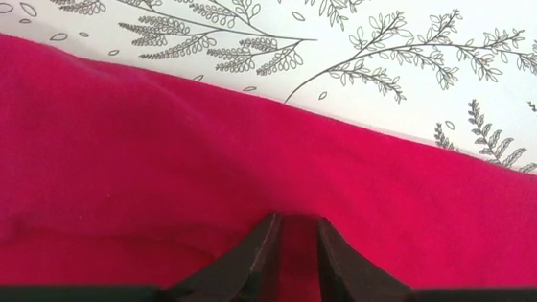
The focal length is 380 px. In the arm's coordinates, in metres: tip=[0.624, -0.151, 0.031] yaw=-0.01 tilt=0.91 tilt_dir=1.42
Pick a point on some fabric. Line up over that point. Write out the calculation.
Fabric: at (137, 172)
Spot straight below the gripper: (295, 223)
Gap right in the picture ≈ -0.058 m
Gap up in the picture ≈ 0.019 m
Picture right, in the arm's axes = (cos(yaw), sin(yaw)) = (cos(-0.01), sin(-0.01)) = (1.000, -0.010)
Picture up, in the arm's axes = (-sin(yaw), cos(yaw)) = (0.010, 1.000)
Move = gap right · picture right + gap up · picture up = -0.058 · (1.000, -0.010) + 0.019 · (0.010, 1.000) = (-0.058, 0.020) m
New position = tip + move = (0.624, -0.151) + (-0.058, 0.020) = (0.566, -0.131) m
Length of the move = √((-0.058)² + 0.020²) = 0.061 m
Already lined up (within 0.02 m)? 0.061 ≥ 0.02, so no
